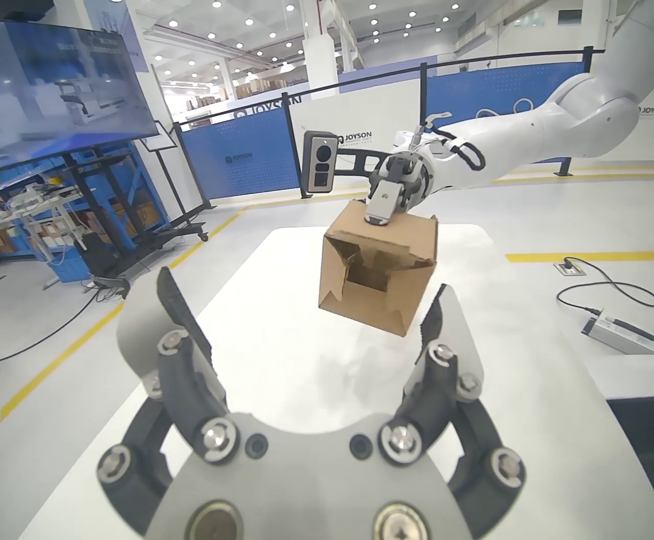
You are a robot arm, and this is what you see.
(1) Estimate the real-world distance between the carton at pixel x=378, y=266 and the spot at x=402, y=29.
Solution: Somewhere around 7.42 m.
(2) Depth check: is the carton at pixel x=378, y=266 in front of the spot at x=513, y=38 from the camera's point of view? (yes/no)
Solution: yes
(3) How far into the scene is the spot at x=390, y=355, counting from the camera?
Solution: Roughly 0.34 m.
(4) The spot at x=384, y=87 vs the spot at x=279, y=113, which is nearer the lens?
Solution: I'd say the spot at x=384, y=87.
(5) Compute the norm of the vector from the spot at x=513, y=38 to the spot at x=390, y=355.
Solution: I get 6.77 m.
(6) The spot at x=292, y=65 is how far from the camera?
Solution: Roughly 4.61 m.
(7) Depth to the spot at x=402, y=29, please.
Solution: I'd say 4.98 m.
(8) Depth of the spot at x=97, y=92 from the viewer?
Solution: Its depth is about 1.73 m.
